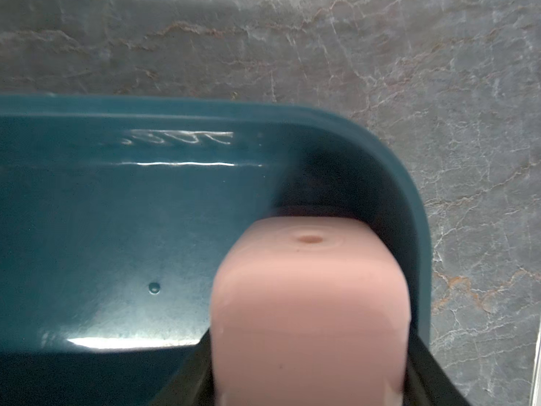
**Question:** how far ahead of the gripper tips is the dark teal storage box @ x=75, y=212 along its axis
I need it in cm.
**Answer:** 4.7 cm

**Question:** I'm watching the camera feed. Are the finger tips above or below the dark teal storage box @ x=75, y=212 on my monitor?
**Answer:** below

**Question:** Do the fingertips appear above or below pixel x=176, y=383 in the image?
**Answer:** above

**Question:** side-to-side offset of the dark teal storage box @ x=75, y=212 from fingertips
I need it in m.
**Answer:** left 0.123 m

